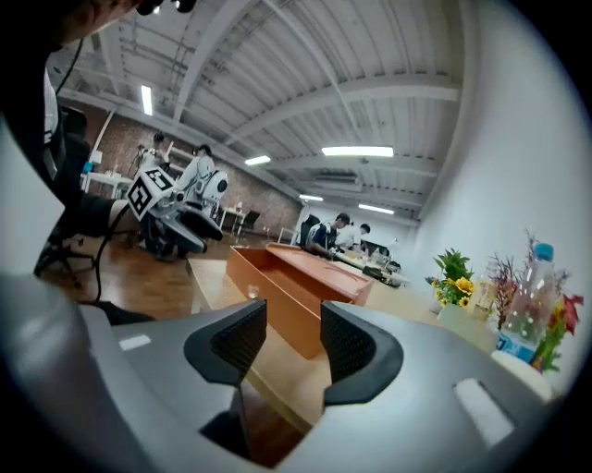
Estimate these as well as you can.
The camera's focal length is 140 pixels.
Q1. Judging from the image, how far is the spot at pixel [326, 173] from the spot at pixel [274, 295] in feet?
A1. 16.0 ft.

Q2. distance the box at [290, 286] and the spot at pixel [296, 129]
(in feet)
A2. 11.4 ft.

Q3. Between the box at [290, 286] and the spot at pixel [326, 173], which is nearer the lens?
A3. The box at [290, 286].

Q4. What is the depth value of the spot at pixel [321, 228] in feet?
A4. 7.0 ft.

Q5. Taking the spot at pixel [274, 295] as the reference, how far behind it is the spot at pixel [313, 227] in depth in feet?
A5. 7.1 ft.

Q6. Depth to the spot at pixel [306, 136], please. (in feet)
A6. 9.4 ft.

